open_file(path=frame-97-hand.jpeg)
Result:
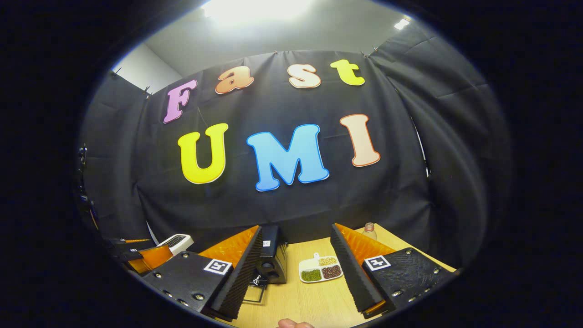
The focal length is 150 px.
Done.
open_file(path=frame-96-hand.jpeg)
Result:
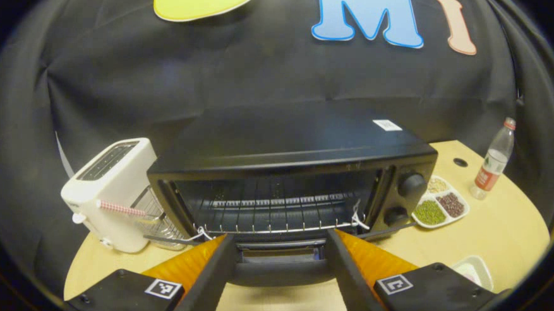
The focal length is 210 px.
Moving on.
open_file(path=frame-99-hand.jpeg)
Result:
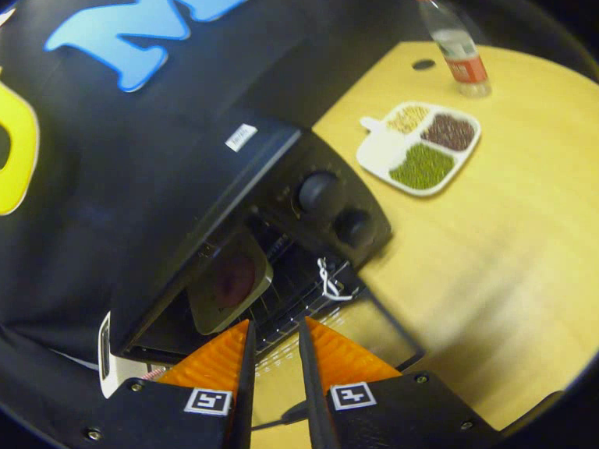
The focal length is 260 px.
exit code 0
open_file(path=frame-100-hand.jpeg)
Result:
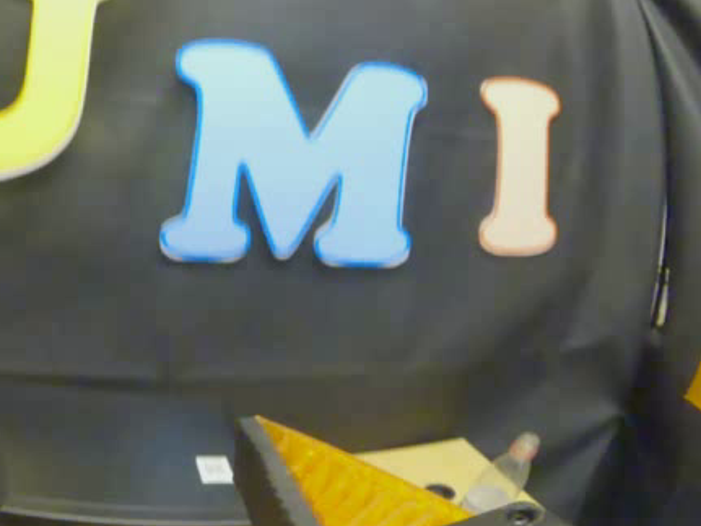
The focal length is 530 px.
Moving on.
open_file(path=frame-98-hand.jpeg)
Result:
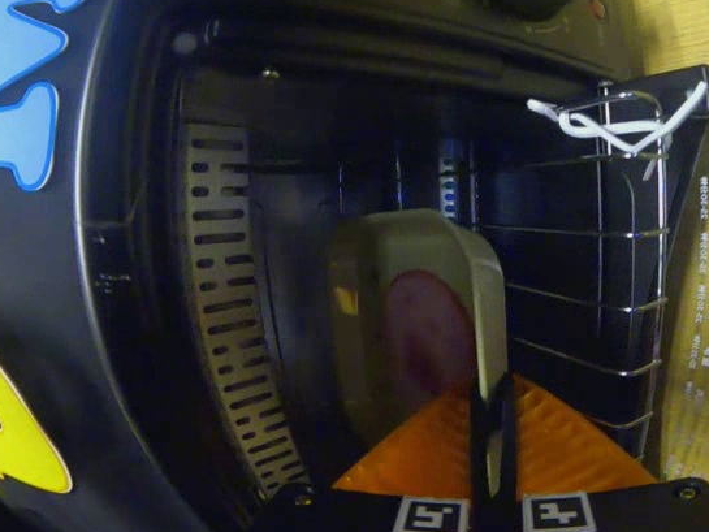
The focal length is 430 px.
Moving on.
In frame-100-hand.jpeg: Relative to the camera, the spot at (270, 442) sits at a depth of 5.6 inches.
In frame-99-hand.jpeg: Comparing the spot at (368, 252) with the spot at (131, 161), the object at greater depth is the spot at (131, 161).
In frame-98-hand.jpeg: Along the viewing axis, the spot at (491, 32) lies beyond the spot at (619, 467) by 0.8 inches.
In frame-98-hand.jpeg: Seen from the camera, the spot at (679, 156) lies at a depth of 4.1 inches.
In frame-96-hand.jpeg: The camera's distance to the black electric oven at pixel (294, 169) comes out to 7.7 inches.
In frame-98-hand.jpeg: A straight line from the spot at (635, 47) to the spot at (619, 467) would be 7.5 inches long.
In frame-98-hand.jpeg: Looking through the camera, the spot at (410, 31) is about 3.5 inches away.
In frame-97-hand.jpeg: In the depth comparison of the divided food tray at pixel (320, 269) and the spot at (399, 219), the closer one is the divided food tray at pixel (320, 269).
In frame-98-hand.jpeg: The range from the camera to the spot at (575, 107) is 4.7 inches.
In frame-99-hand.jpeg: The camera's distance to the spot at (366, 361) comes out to 3.6 inches.
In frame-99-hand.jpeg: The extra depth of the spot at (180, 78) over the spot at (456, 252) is 5.9 inches.
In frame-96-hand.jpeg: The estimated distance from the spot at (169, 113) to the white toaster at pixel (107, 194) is 13.5 inches.
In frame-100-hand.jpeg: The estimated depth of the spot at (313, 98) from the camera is 27.6 inches.
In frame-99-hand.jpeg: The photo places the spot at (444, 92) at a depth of 12.9 inches.
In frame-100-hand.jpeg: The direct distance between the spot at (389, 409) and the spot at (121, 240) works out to 22.0 inches.
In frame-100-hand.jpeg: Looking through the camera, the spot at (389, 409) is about 34.8 inches away.
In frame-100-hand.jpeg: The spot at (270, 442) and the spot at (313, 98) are 25.3 inches apart.
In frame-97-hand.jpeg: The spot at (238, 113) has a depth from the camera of 29.5 inches.
